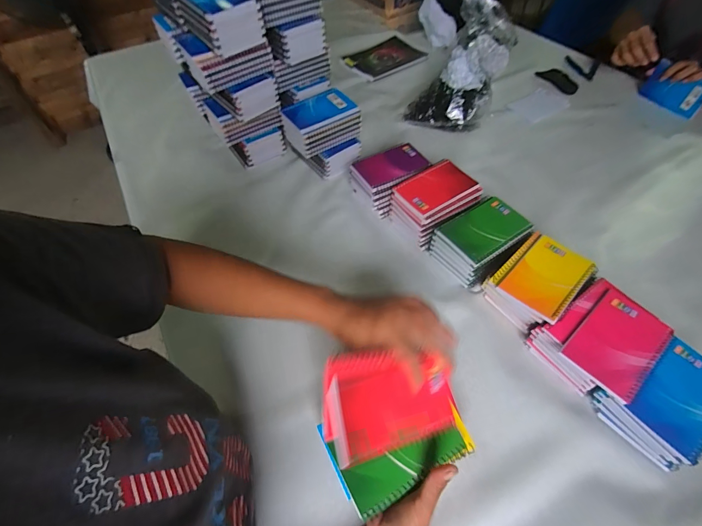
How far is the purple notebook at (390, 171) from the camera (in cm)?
62.6
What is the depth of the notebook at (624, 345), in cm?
41.7
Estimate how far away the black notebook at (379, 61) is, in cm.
98.5
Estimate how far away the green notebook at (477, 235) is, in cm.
52.7
